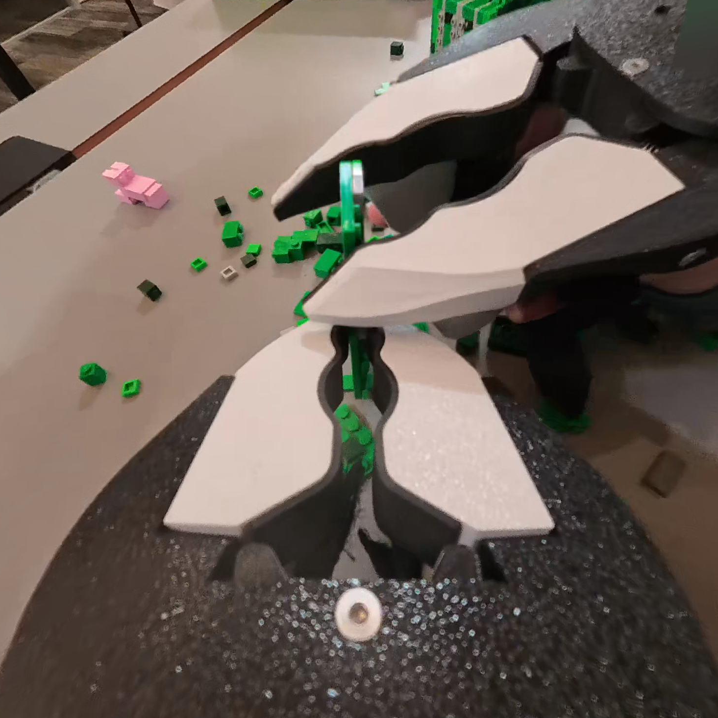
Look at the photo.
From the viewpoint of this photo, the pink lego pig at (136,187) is 27.7 cm away.
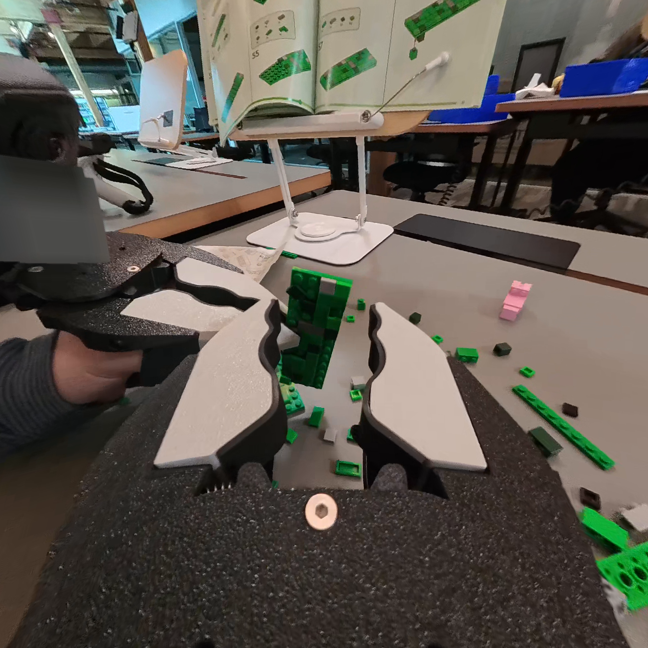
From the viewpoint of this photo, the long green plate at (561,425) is 18.2 cm away.
